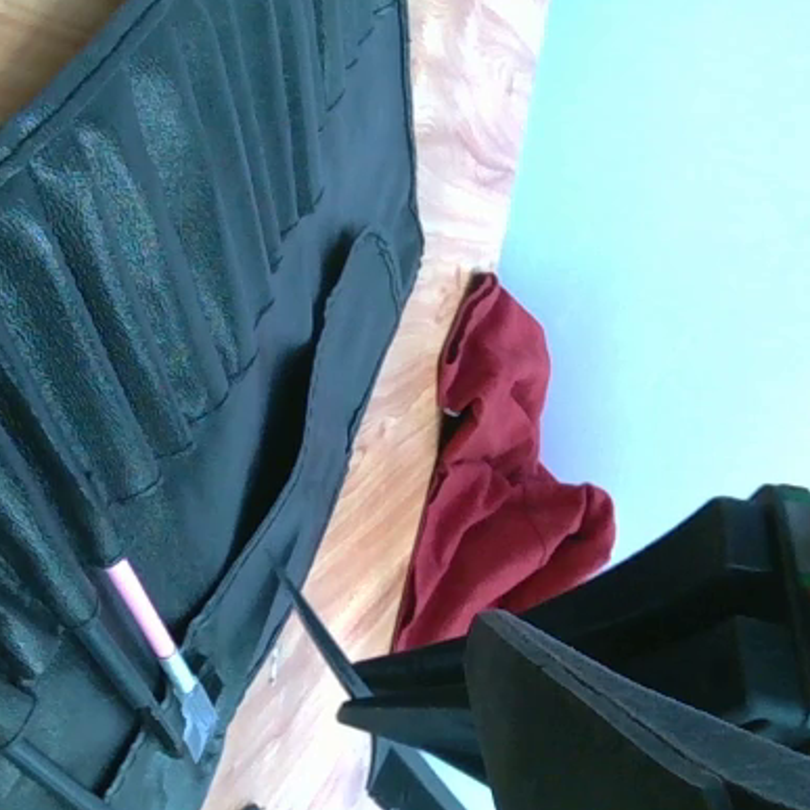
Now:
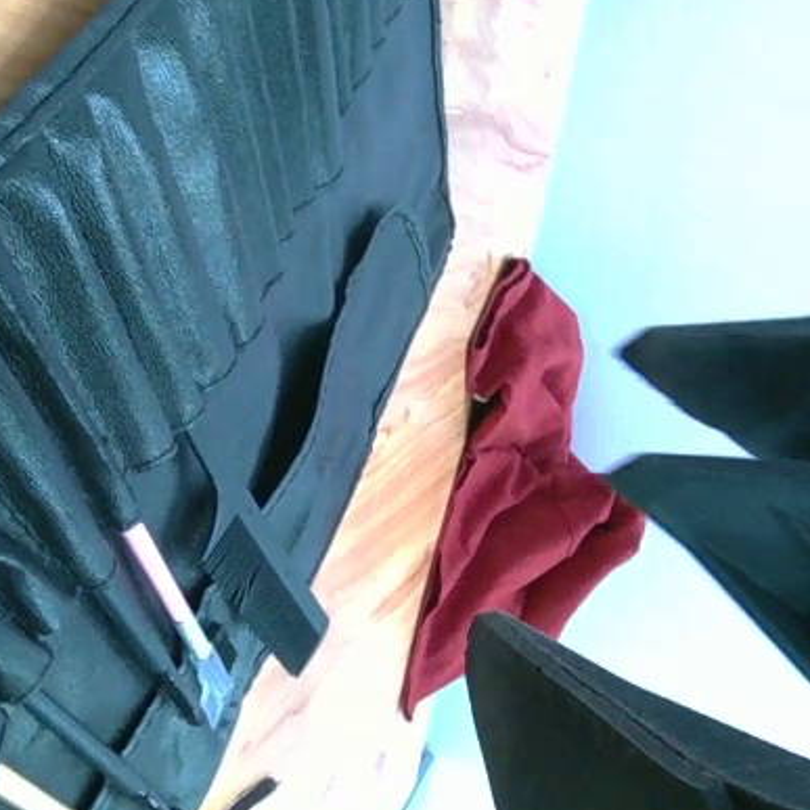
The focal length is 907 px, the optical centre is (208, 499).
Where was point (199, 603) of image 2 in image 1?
[184, 636]
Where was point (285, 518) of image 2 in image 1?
[274, 544]
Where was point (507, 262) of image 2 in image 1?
[475, 276]
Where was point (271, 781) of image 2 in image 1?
[254, 808]
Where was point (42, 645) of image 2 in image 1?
[25, 690]
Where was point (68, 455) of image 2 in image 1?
[51, 494]
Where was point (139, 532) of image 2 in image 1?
[122, 568]
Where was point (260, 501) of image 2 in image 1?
[249, 529]
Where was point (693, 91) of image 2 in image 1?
[652, 106]
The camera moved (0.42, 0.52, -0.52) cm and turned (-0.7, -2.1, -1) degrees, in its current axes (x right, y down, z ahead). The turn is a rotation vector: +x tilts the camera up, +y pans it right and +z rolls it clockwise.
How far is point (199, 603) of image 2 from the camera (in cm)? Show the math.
Match in image 1: (184, 636)
Lens distortion: small
Corrected for the turn = (184, 636) rotated by (0.7, 2.1, 1) degrees = (215, 624)
Shift in y = 624 − 603 = 21 px
Pixels from centre = 624 − 499 = 125 px
Depth = (focal length × move down − pixels from centre × move ahead) / shift = (907 × 0.52 − 125 × (-0.52)) / 21 = (471.64 − (-65)) / 21 = 536.64 / 21 = 25.6 cm
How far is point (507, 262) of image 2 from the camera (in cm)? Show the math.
Match in image 1: (475, 276)
Lens distortion: small
Corrected for the turn = (475, 276) rotated by (0.7, 2.1, 1) degrees = (516, 267)
Shift in x = 516 − 507 = 9 px, too small to triangulate
Depth by eye ≈ 57.4 cm
